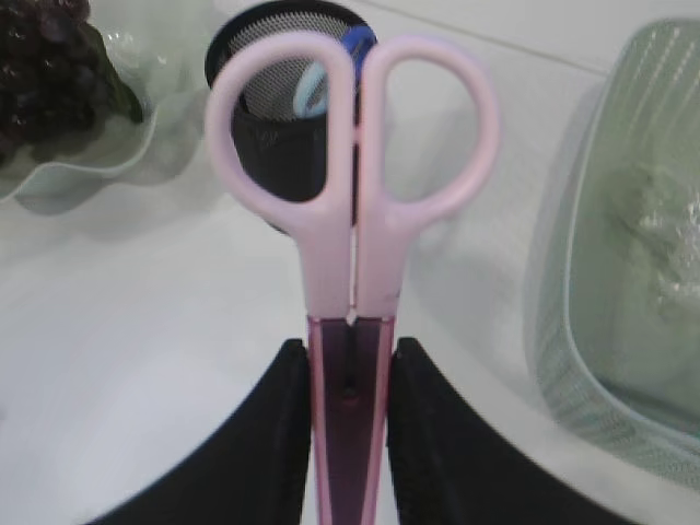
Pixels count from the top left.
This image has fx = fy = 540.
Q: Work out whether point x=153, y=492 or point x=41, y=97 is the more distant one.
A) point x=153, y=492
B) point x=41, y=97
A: B) point x=41, y=97
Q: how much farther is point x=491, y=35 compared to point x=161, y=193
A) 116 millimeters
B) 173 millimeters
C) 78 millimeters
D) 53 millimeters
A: D) 53 millimeters
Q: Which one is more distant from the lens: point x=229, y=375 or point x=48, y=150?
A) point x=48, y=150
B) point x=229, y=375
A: A) point x=48, y=150
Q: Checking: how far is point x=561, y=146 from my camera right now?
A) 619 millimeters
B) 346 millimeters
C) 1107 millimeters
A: B) 346 millimeters
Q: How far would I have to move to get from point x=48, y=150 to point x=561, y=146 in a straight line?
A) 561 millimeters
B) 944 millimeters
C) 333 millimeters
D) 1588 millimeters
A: C) 333 millimeters
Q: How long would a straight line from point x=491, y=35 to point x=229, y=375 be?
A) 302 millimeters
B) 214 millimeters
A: A) 302 millimeters
